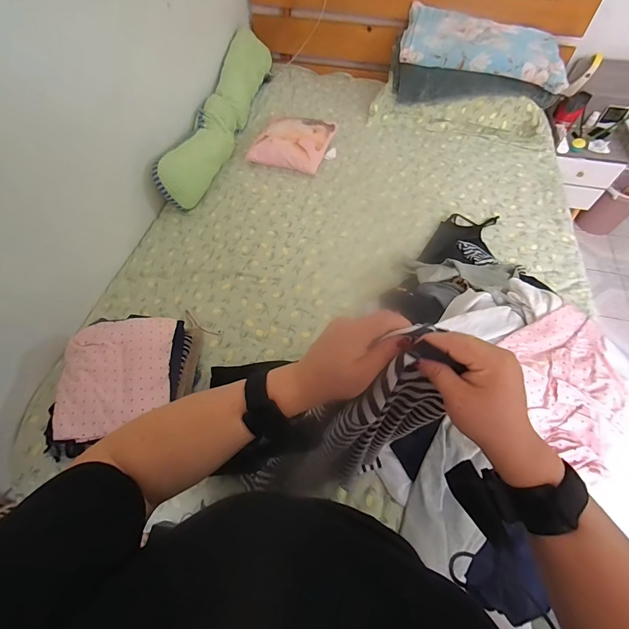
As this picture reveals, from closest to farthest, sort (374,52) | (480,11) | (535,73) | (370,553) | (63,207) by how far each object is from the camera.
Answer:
(370,553), (63,207), (535,73), (480,11), (374,52)

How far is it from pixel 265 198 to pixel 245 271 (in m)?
0.345

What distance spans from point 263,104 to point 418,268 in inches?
45.47

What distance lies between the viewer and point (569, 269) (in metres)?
1.144

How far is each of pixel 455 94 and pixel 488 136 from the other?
234 mm

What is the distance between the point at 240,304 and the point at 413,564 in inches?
30.87

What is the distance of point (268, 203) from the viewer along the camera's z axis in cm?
128.5

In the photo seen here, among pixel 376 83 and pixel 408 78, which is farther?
pixel 376 83

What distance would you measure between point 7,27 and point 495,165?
1528mm

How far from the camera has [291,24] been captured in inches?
64.87

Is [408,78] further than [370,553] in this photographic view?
Yes

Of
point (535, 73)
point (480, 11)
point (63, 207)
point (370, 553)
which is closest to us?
point (370, 553)

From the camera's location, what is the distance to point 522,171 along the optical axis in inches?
53.73

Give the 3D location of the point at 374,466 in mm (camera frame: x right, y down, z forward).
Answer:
(137, 348, 791)

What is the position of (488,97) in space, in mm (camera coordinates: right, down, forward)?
(701, -871, 1386)

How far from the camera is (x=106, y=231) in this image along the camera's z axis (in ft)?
3.947

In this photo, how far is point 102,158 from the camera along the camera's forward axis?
109.1cm

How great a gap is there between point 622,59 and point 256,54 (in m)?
1.571

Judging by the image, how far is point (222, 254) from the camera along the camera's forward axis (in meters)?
1.156

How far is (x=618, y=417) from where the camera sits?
0.686m

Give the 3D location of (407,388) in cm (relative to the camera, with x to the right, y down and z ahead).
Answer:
(9.5, 7.6, 35.2)

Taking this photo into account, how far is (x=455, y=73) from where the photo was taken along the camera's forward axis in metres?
1.343

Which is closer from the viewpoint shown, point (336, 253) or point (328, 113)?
point (336, 253)
